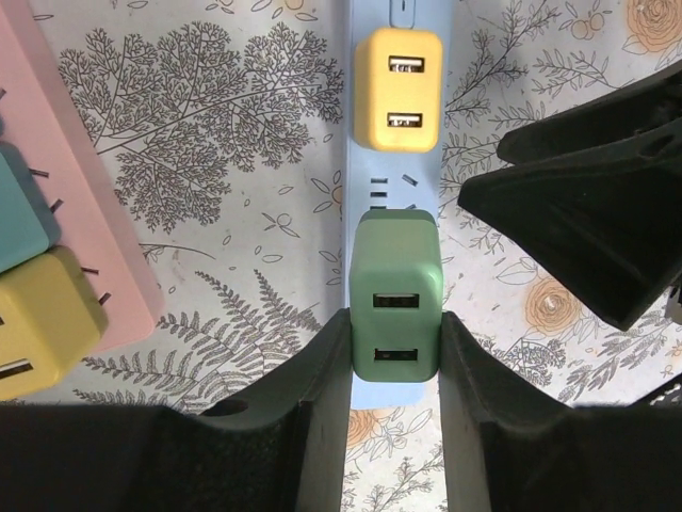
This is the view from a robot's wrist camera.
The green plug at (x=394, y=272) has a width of 25 millimetres.
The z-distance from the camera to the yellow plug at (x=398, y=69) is 153 millimetres.
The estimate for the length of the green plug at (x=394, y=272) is 53 millimetres.
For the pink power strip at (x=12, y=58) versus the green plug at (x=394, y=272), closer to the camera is the green plug.
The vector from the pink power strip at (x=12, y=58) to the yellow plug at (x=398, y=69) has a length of 140 millimetres.
